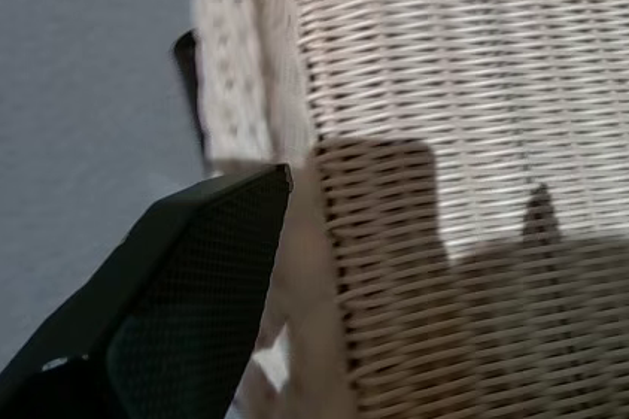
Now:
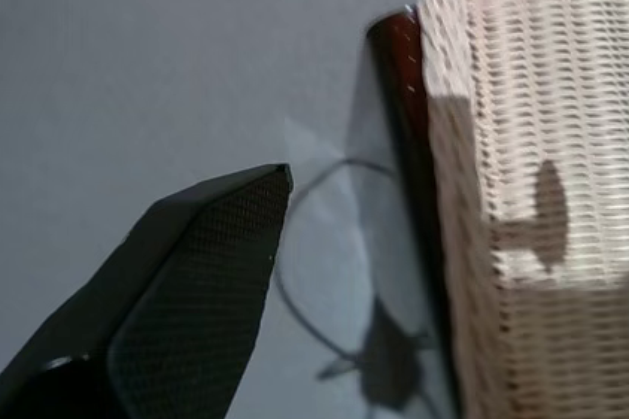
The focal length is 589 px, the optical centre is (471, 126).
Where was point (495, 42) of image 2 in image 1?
[339, 55]
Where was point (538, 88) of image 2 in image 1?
[400, 110]
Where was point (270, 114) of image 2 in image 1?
[132, 169]
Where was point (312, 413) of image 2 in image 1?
out of view
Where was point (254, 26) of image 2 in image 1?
[108, 69]
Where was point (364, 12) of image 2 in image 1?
hidden
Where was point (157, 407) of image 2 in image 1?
on the gripper
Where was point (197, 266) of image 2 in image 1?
on the gripper
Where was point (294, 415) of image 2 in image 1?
out of view
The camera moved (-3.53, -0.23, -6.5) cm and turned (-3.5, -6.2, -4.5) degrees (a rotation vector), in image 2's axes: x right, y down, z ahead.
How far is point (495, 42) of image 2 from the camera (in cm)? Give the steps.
In image 1: (339, 55)
Lens distortion: small
With the camera's turn undone = (339, 55) rotated by (3.5, 6.2, 4.5) degrees = (411, 12)
Disparity in x = 411 − 495 = -84 px
Pixels from centre = 411 − 471 = -60 px
Depth = (focal length × move right − pixels from centre × move ahead) / disparity = (589 × (-3.53) − (-60) × (-6.5)) / (-84) = (-2079.17 − 390) / (-84) = -2469.17 / (-84) = 29.4 cm
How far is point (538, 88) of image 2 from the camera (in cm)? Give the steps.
In image 1: (400, 110)
Lens distortion: small
With the camera's turn undone = (400, 110) rotated by (3.5, 6.2, 4.5) degrees = (467, 71)
Disparity in x = 467 − 538 = -71 px
Pixels from centre = 467 − 471 = -4 px
Depth = (focal length × move right − pixels from centre × move ahead) / disparity = (589 × (-3.53) − (-4) × (-6.5)) / (-71) = (-2079.17 − 26) / (-71) = -2105.17 / (-71) = 29.7 cm
